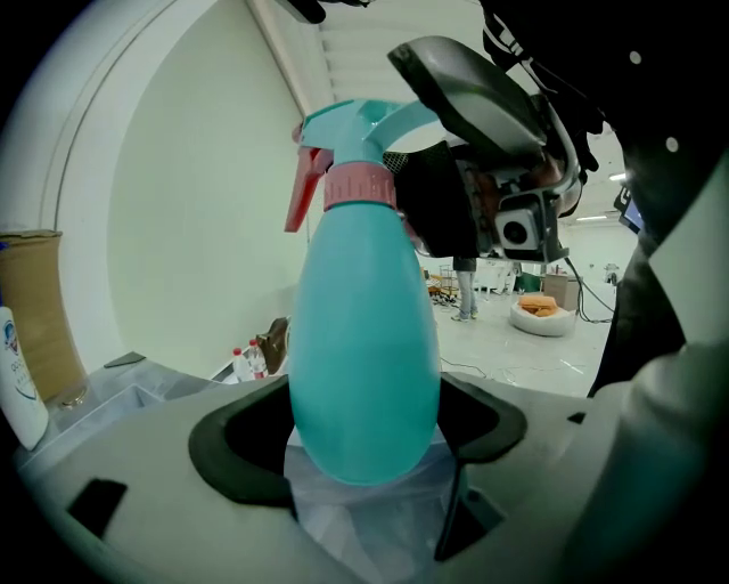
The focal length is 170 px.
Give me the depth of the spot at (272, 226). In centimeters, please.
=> Around 106.0 centimeters.
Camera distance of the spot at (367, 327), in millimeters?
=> Depth: 64 millimeters.
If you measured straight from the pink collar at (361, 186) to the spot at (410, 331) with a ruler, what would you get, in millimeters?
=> Best guess: 69 millimeters.
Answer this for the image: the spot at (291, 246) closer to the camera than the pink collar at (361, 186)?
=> No.
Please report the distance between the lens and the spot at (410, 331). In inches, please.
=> Depth: 2.7 inches.
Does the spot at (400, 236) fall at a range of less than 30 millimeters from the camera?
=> No.
